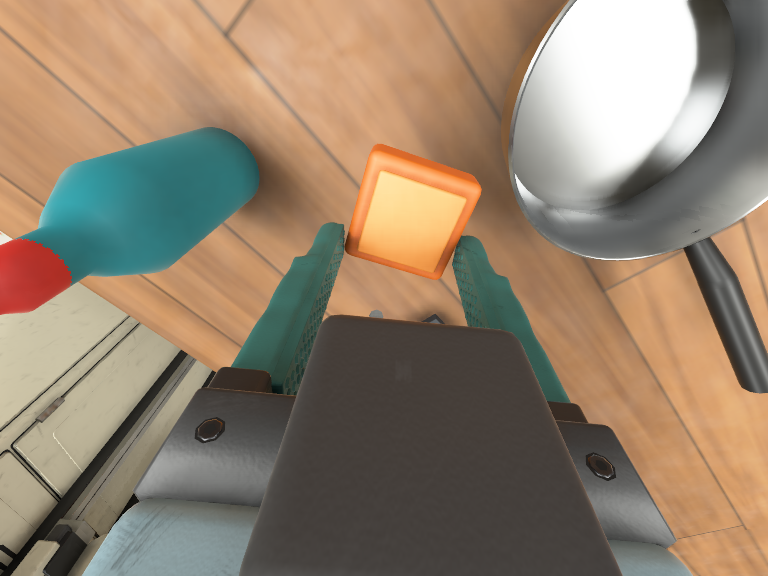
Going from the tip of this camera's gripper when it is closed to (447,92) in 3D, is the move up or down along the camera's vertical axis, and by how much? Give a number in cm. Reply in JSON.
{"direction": "up", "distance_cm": 12.3}

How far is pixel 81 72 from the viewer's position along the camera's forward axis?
249 millimetres

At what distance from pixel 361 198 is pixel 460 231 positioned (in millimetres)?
48

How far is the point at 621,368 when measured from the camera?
0.388 metres

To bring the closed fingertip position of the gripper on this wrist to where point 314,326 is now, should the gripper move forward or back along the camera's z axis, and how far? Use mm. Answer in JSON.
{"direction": "back", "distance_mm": 58}

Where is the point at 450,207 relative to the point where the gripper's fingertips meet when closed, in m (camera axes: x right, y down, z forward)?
(0.021, -0.013, -0.023)

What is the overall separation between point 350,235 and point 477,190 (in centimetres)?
6.1

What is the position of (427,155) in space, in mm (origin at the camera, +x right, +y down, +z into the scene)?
(35, -108, 269)

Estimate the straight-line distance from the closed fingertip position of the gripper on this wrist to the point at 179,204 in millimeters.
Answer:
125

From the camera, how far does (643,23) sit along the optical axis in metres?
0.214

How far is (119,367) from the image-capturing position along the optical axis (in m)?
0.519

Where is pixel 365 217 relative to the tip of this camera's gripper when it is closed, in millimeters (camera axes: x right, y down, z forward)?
(-16, -10, -15)

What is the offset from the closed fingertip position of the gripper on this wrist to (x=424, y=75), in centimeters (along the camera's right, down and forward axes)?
(2.1, -13.2, 7.3)

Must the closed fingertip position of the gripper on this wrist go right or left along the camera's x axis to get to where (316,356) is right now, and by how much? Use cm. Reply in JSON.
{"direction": "left", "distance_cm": 1.7}

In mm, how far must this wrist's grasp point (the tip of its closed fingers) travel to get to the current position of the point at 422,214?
25

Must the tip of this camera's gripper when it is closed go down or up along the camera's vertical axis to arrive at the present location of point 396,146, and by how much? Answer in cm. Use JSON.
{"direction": "up", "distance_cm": 9.2}

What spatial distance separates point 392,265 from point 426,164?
5.0cm

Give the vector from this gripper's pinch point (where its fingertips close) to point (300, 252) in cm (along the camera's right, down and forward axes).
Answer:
(-9.0, -1.3, 15.7)

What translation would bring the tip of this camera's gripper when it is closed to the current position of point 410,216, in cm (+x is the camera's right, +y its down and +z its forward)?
(0.4, -1.0, -2.0)

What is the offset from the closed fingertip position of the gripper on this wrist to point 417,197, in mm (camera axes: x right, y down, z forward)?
(6, -17, -25)
